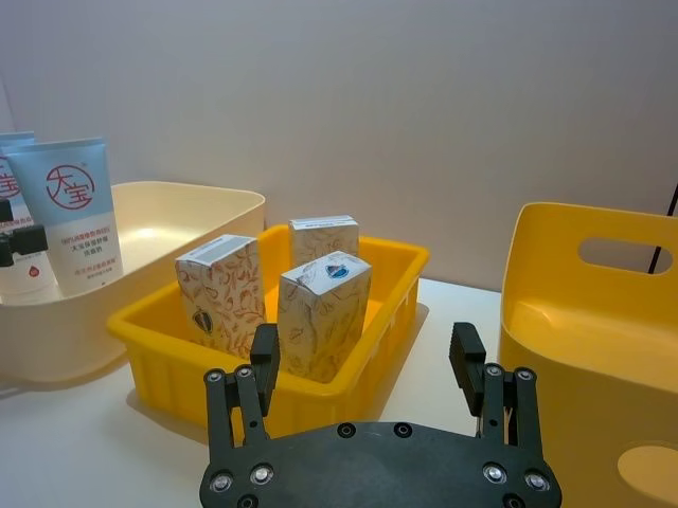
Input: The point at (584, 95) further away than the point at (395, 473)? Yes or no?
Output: Yes.
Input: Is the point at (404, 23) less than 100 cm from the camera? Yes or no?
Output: Yes.
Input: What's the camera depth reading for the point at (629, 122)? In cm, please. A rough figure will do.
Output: Around 39 cm.
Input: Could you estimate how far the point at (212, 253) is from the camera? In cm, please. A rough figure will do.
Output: Around 32 cm.
